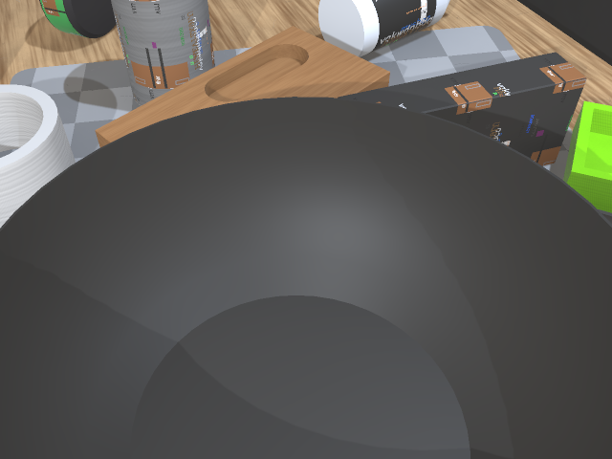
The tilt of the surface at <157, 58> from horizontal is 90°.
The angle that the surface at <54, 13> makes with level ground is 81°.
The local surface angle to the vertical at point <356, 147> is 9°.
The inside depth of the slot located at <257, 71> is 11 millimeters.
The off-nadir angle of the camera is 44°.
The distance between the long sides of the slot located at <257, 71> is 34 millimeters.
